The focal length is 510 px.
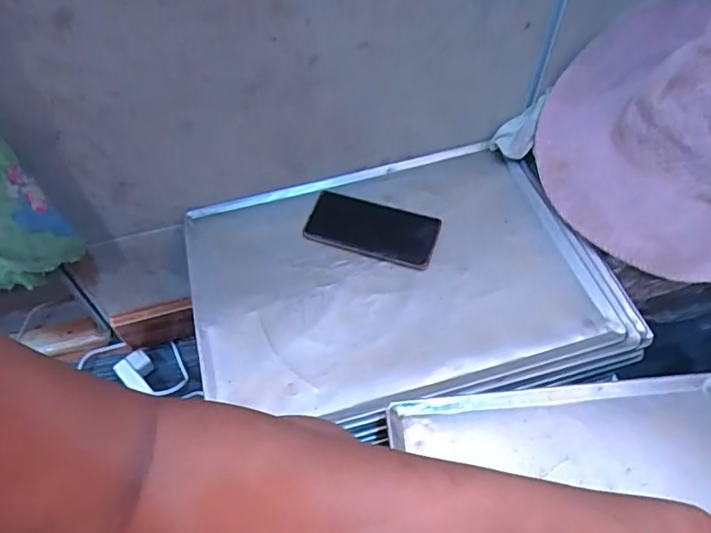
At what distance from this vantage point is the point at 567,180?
627 mm

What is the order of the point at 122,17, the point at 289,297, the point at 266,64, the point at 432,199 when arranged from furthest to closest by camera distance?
the point at 432,199, the point at 289,297, the point at 266,64, the point at 122,17

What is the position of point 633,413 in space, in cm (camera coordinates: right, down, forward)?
(25.4, 13.4, 46.8)

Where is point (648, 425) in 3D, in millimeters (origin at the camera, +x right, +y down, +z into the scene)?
(264, 143, 462)

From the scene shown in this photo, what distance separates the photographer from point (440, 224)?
2.057ft

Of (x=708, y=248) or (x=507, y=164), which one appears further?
(x=507, y=164)

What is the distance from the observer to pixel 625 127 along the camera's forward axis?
0.595 meters

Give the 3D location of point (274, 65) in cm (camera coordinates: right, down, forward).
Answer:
(-8.6, -21.2, 53.8)

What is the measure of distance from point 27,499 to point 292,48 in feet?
1.475

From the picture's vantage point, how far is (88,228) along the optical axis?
66.6cm

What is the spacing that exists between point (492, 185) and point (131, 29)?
0.443 meters

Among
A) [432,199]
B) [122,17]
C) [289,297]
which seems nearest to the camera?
[122,17]

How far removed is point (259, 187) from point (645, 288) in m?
0.517

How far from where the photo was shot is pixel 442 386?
52.9 cm

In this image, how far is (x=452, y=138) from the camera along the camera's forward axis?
68.0 centimetres

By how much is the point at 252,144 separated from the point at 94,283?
0.327 m

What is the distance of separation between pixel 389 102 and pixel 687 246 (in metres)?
0.383

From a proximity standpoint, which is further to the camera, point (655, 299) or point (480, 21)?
point (655, 299)

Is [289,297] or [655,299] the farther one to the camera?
[655,299]

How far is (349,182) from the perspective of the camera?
0.686 m

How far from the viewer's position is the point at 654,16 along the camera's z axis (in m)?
0.602

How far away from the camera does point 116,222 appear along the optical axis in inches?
26.39

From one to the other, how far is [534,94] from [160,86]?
17.57 inches
